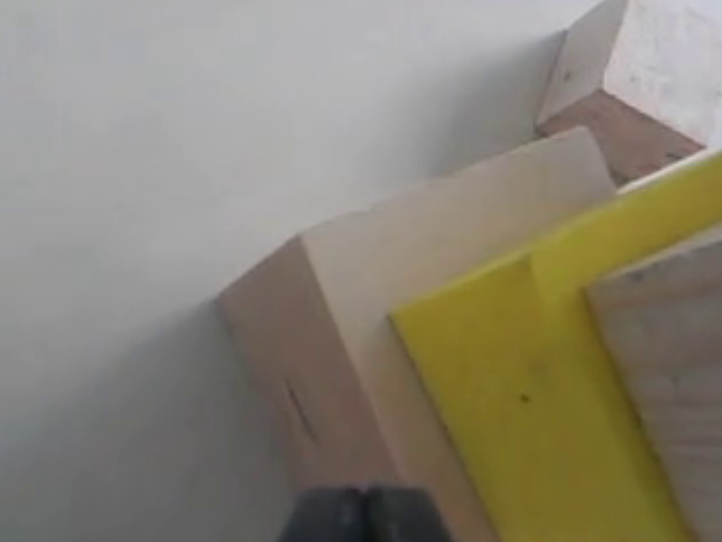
What is the distance between the camera and the spot at x=51, y=497? Report lengths in mm.
289 millimetres
Depth of the spot at x=86, y=151 minus depth of the spot at x=420, y=446? Report lengths in mm.
71 millimetres
What is the depth value of the spot at x=93, y=3? Report lengths in mm.
319 millimetres
Give me the depth of the spot at x=550, y=187. Report lengths in mm.
263 millimetres
How far from the camera would you say the spot at x=716, y=386 is? Report lengths in mm.
167 millimetres
The spot at x=414, y=413: more than 530 millimetres from the lens or not?
nope
Any idea how far the spot at x=93, y=3 is from the spot at x=414, y=413? Report lengths in mm.
157 millimetres
Q: distance between the spot at x=550, y=187 and the spot at x=51, y=497? Report lengths in mm.
147 millimetres
